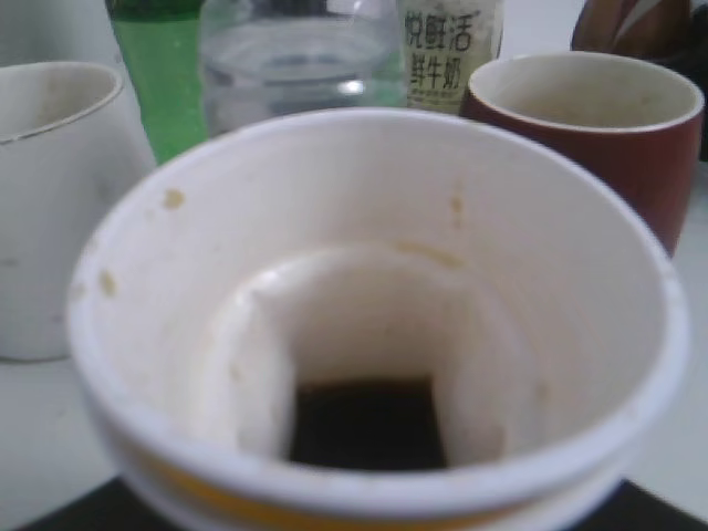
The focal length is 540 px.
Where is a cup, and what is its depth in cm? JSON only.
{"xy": [621, 115], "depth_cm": 21.1}
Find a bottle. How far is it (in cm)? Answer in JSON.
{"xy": [277, 58], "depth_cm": 13.5}
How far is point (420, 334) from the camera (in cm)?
10.5
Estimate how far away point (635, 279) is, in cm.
6.9
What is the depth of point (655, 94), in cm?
20.0
